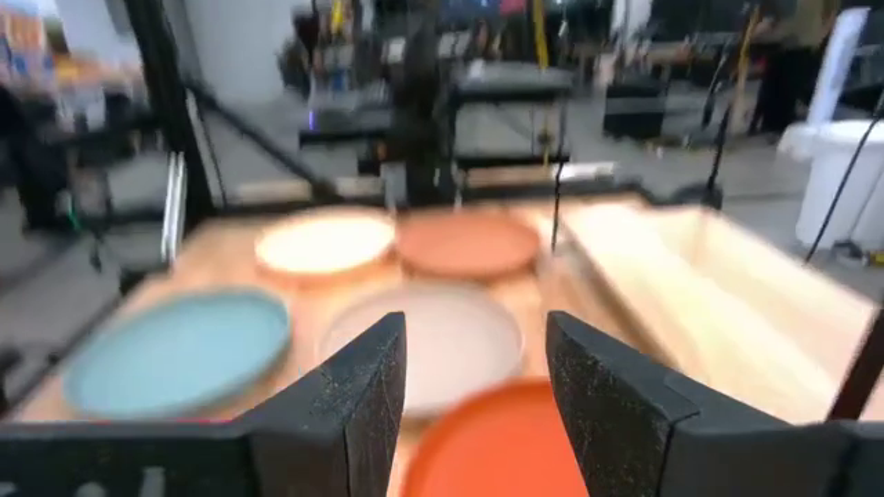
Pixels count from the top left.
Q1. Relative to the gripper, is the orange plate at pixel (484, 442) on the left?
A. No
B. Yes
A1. A.

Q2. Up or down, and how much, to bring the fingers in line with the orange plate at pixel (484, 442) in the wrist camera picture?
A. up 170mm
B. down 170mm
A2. B.

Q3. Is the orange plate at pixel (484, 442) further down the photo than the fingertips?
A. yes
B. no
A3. A.

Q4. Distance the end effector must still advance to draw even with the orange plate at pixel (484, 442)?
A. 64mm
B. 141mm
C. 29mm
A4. B.

